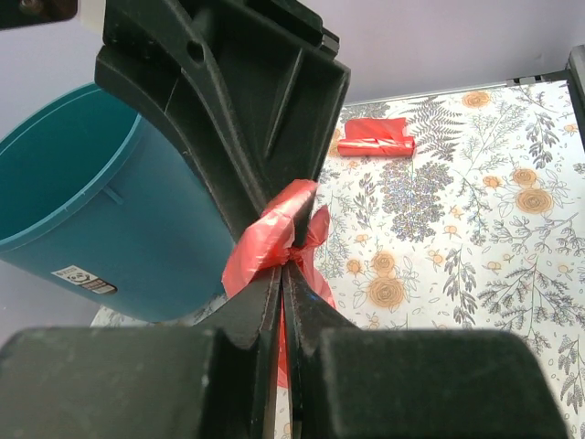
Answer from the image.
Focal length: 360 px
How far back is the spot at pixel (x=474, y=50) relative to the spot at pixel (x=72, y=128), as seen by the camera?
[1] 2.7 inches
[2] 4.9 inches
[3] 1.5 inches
2

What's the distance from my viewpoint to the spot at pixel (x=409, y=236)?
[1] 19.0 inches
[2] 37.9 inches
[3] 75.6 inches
1

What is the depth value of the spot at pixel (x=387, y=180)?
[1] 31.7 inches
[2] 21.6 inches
2

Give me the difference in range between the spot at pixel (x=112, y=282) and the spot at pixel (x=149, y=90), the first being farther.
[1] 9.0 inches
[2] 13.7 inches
1

